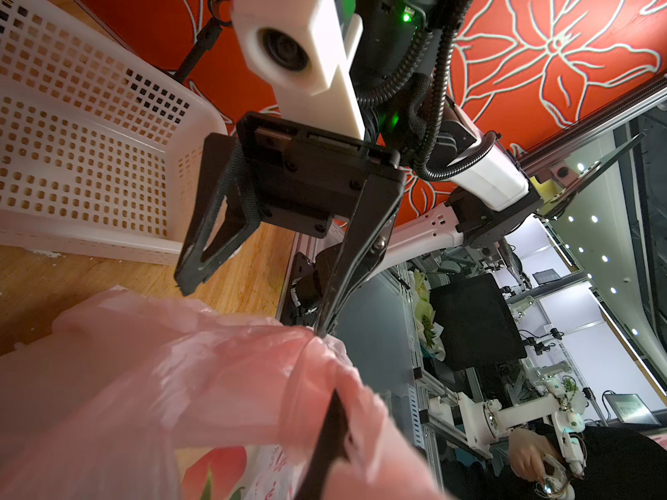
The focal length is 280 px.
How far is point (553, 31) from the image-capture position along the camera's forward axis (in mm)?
498

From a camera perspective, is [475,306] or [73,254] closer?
[73,254]

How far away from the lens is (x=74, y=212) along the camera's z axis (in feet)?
1.147

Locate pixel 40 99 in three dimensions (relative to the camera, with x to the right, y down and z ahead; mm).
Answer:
(-361, -175, 365)

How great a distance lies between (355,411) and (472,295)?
1.759m

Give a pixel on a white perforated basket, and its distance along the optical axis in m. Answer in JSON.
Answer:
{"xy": [53, 143], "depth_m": 0.360}

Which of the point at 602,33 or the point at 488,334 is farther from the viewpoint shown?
the point at 488,334

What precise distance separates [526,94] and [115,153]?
0.773 metres

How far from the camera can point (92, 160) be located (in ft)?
1.275

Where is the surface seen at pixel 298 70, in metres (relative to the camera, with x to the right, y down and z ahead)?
(-0.013, -0.066, 0.109)

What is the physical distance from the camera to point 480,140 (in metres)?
0.281

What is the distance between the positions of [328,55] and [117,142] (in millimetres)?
456

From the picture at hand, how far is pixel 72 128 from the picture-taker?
0.385 meters

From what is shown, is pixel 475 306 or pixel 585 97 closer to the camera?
pixel 585 97

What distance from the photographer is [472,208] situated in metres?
0.411

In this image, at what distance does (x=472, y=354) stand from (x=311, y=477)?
1.705m

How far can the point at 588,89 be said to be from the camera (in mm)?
561

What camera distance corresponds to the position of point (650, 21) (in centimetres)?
47.3
